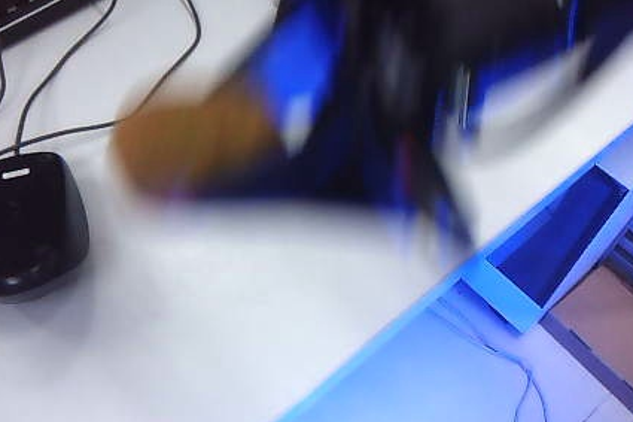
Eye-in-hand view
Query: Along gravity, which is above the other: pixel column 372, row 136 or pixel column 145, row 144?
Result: pixel column 372, row 136
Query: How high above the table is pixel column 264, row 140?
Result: 6.2 in
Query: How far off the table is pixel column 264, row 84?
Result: 6.4 in
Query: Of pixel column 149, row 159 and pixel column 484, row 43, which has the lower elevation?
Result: pixel column 149, row 159
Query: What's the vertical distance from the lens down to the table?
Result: 14.1 in
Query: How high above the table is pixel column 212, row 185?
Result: 6.2 in
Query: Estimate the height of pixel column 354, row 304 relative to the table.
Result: 0.0 in
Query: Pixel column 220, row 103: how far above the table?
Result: 6.5 in
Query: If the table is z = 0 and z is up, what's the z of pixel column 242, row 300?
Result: 0.0 in
